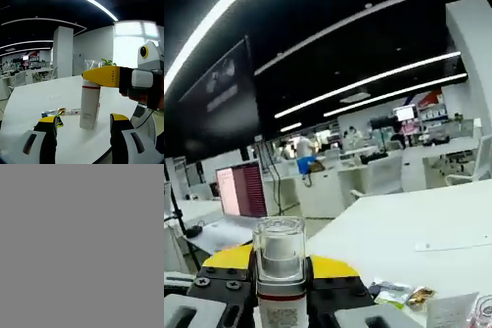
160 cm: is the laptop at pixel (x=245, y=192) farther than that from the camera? No.
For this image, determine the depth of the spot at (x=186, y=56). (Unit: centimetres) Roughly 184 cm.
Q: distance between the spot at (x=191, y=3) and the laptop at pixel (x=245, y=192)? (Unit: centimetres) Roughly 200 cm.
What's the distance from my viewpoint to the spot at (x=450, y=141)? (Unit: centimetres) Roughly 291 cm.
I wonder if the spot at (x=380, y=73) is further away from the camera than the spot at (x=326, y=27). Yes.
